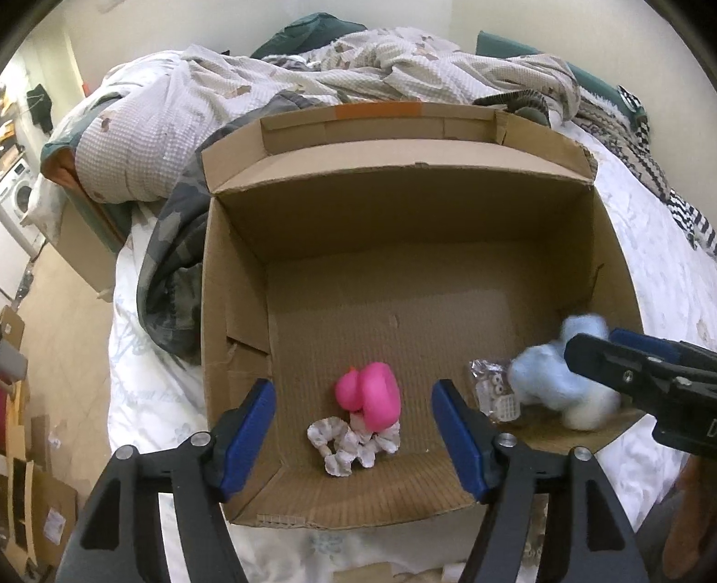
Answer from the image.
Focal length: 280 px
The dark camouflage garment at (172, 280) and the white scrunchie at (343, 447): which one is nearer to the camera?
Answer:
white scrunchie
The open cardboard box at (237, 326) — depth? (in cm)
Answer:
16
How far does the white scrunchie at (343, 447) sit from the open cardboard box at (237, 326)? (in cm)
Answer:
11
Estimate the camera's range to the spot at (363, 500). (in cm)
Answer:
12
Compared with the spot at (421, 445), is the light blue plush toy at (549, 381) farther from the camera?
Answer:
nope
How far is the pink soft duck at (370, 394) from where the picture was taken? (in cm)
Answer:
17
What's the depth of the spot at (372, 200) in this frame? (in cm)
Answer:
18
